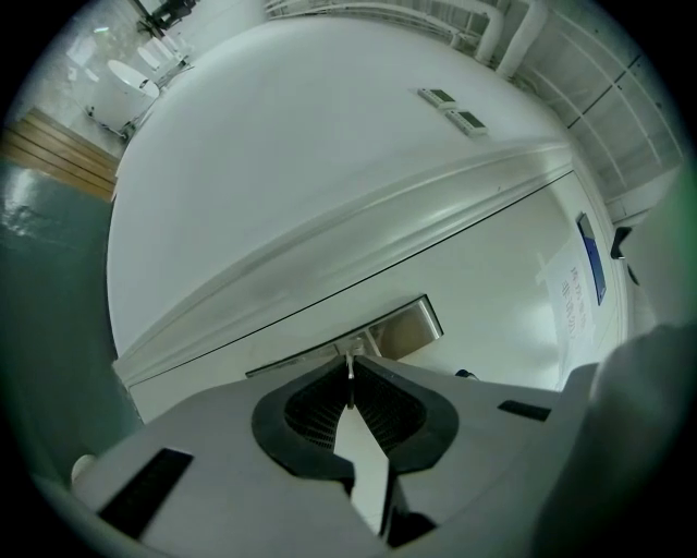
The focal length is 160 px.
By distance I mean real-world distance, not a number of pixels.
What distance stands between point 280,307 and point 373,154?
0.311 m

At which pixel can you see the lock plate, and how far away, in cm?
[405, 328], 22.5 cm

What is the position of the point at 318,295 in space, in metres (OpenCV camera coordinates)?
(-0.043, 0.028, 0.241)

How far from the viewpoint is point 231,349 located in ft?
0.795

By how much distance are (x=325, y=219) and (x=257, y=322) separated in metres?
0.192

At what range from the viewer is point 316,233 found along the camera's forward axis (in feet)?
0.740

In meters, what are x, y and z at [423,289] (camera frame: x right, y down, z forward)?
(0.114, 0.019, 0.236)

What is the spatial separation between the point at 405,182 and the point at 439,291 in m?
0.175

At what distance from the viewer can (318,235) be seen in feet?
0.742

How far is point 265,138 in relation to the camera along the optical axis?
28.3cm

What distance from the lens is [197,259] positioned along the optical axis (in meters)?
0.258

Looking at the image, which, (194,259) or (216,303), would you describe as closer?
(216,303)

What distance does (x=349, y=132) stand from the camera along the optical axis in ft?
0.880

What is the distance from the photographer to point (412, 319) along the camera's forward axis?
0.225 metres

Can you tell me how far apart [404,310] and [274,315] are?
0.197 metres

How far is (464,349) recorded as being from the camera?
0.222 metres
